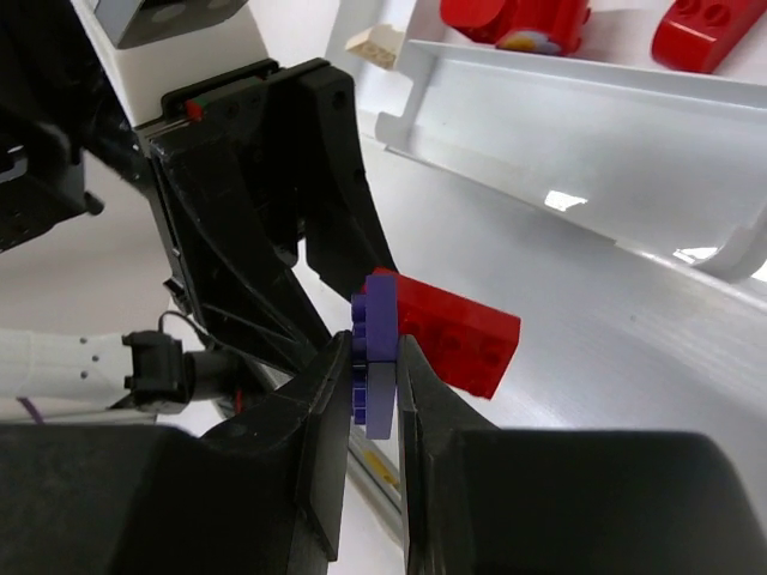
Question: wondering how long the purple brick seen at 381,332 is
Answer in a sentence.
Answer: Measured end to end, the purple brick seen at 381,332 is approximately 27 mm.

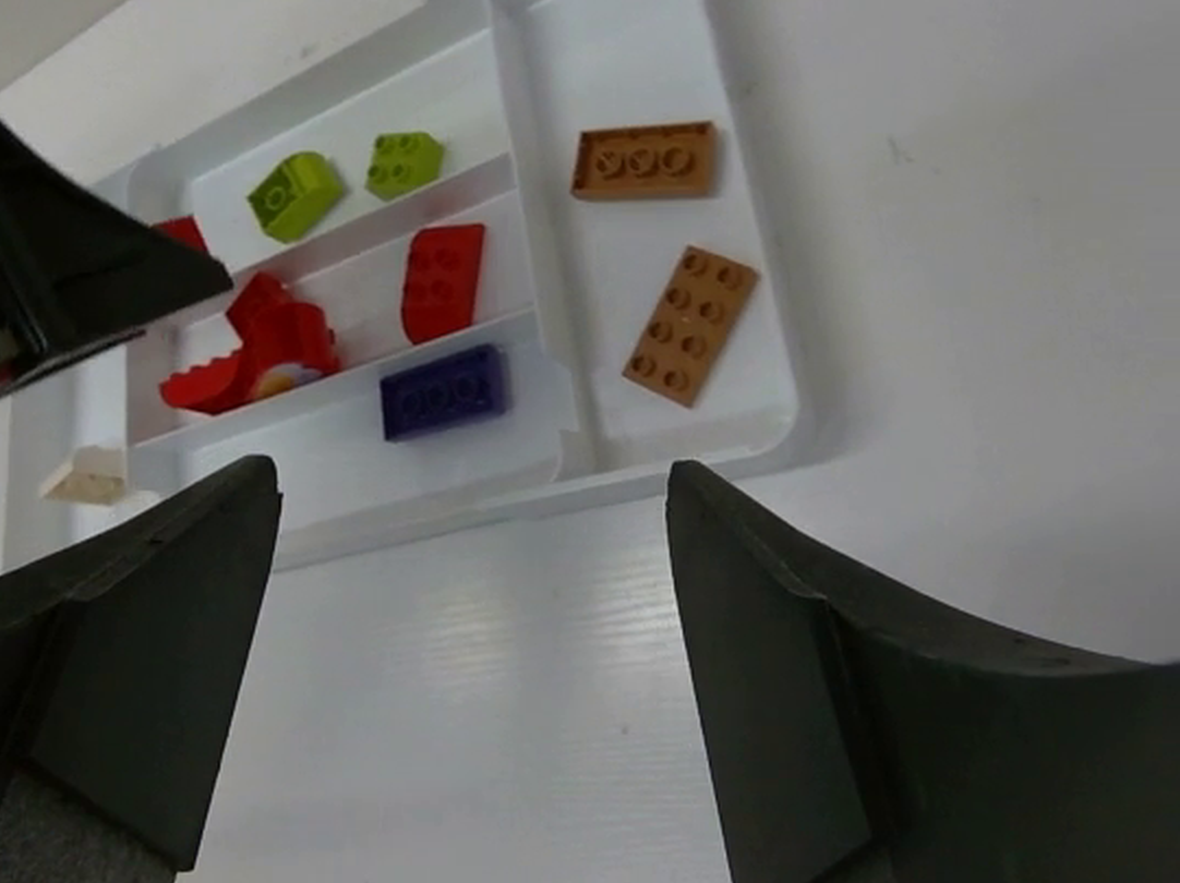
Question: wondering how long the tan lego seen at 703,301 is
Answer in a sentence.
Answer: Measured end to end, the tan lego seen at 703,301 is approximately 62 mm.

